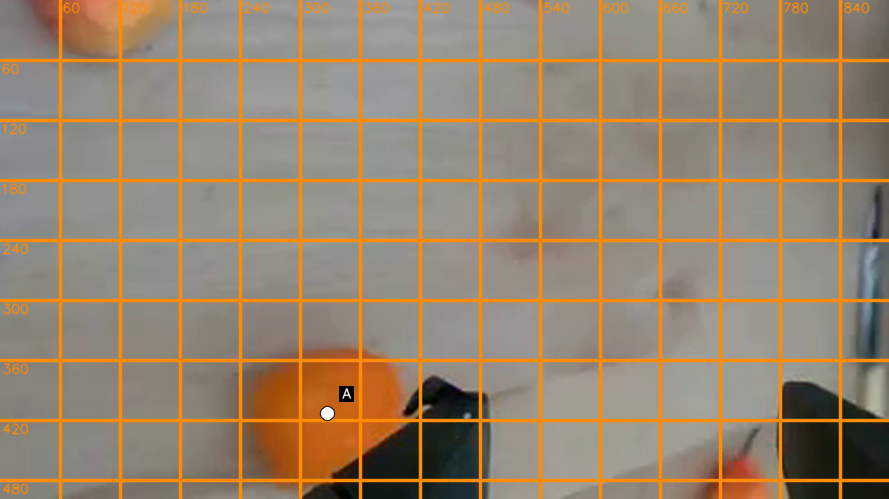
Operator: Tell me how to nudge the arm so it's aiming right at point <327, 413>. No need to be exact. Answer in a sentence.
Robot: It needs 7 cm to the left and 5 cm down.
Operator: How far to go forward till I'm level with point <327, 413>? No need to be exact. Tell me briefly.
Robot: Looks like 8 cm.
